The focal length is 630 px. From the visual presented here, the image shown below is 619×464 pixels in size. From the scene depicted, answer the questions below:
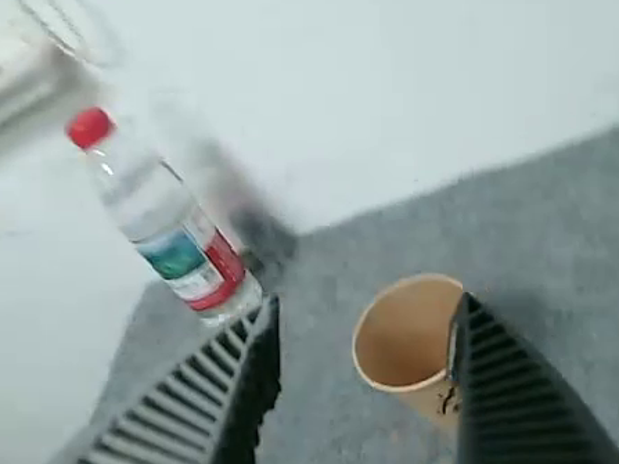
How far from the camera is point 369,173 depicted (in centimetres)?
56.1

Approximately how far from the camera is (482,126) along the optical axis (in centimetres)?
52.0

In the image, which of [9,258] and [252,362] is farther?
[9,258]

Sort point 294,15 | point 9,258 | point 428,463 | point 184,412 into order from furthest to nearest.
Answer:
1. point 9,258
2. point 294,15
3. point 428,463
4. point 184,412

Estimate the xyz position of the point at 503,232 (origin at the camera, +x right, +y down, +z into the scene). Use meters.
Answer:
(0.136, 0.000, 0.439)

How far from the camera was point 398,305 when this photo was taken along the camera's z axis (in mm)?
370

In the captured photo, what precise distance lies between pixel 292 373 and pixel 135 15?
11.83 inches

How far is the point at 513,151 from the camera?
53.5cm

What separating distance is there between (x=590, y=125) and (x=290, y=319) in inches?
11.41

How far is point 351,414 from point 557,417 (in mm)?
315

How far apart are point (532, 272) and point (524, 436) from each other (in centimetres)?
33.4

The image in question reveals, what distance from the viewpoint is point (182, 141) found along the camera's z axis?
1.869ft

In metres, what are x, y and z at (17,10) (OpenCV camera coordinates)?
(-0.237, -0.180, 0.506)

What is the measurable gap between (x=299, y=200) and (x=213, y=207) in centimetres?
8.9

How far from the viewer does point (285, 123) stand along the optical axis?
21.37 inches

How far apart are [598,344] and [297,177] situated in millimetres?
306

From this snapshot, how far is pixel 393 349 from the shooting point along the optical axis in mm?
375

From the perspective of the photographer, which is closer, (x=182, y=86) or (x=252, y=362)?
(x=252, y=362)

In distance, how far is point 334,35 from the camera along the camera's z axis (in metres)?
0.483

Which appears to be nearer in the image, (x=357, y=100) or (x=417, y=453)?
(x=417, y=453)

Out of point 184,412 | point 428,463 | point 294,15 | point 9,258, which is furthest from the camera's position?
point 9,258

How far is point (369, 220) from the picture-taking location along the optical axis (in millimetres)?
517

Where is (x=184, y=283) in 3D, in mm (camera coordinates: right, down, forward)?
(-101, 41, 514)
